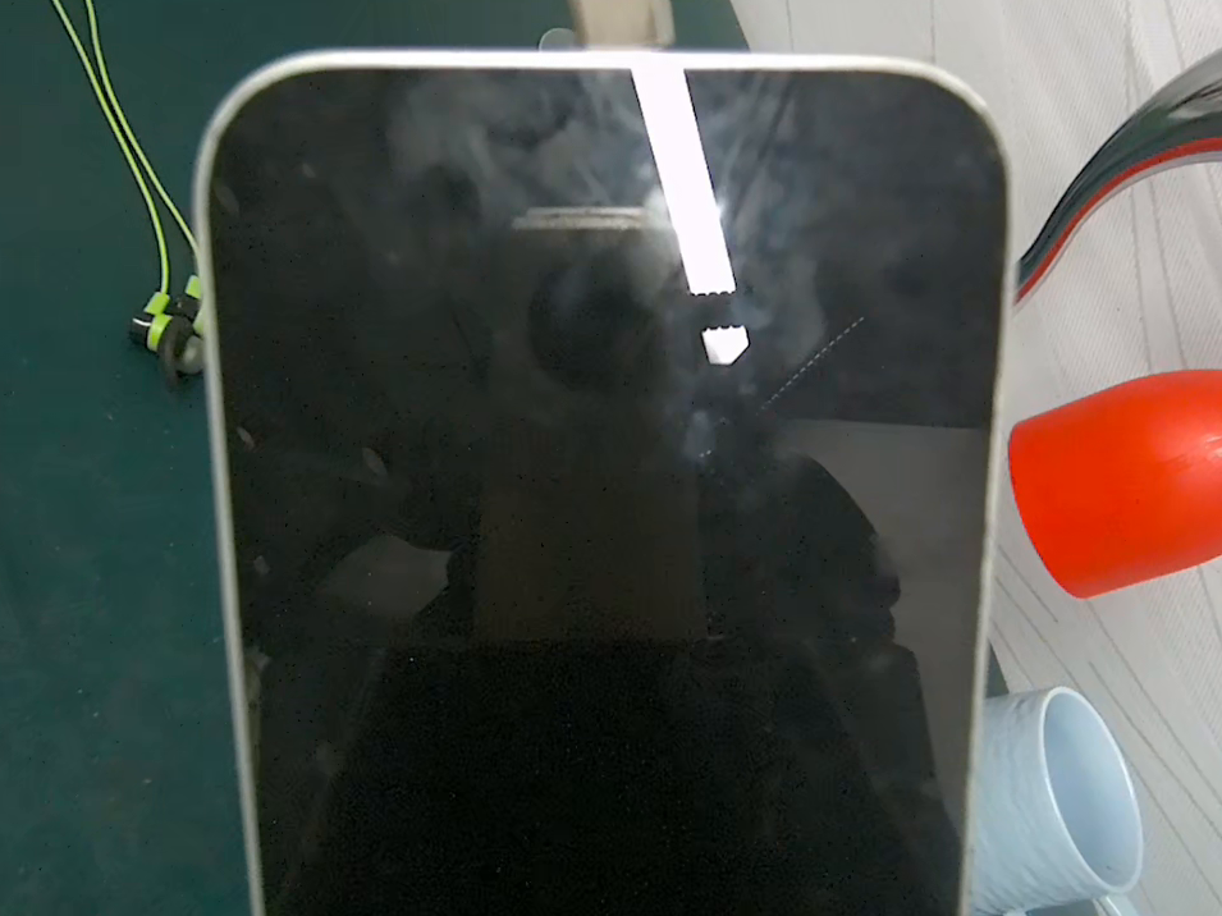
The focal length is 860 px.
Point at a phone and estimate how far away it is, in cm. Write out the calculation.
Position in the image: (611, 297)
Edges: (232, 670), (979, 670)
Size in the image = 979 - 232 = 747 px
True size: about 7.0 cm
Distance = focal length * true size / size in the image = 860 * 7.0 / 747 = 8.1 cm
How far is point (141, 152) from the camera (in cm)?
32.9
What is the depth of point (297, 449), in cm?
7.7
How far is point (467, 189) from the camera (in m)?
0.07
